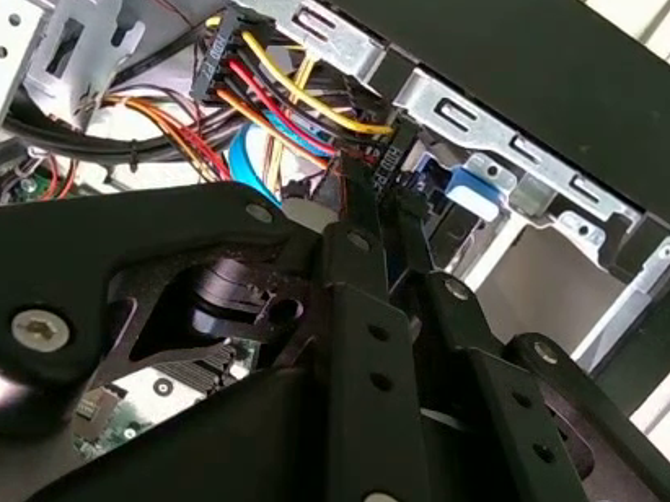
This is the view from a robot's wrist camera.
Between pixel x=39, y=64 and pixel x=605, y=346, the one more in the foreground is pixel x=605, y=346.
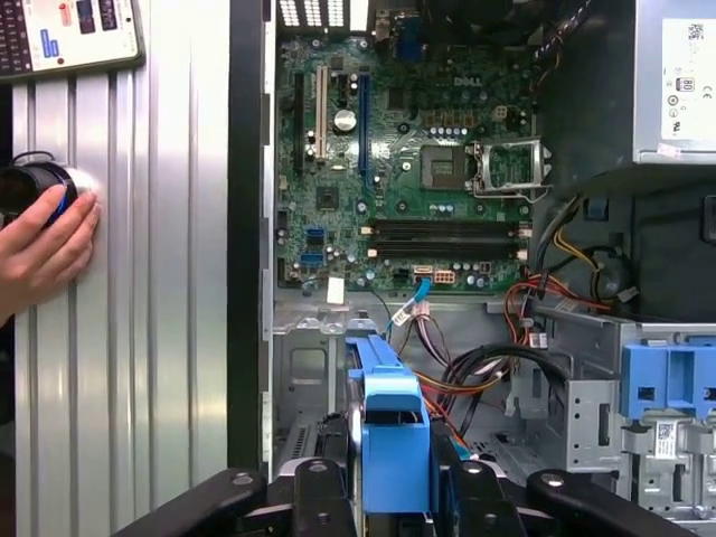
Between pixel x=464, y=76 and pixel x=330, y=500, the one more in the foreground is pixel x=330, y=500.
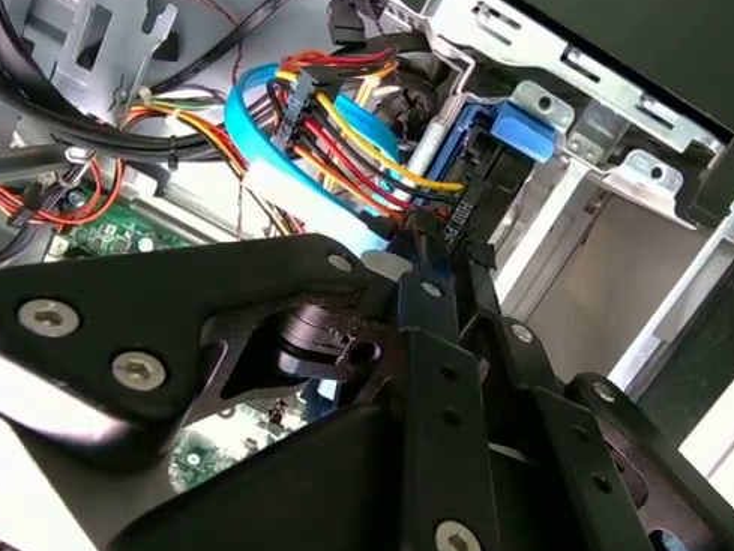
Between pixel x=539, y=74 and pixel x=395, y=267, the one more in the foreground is pixel x=395, y=267.
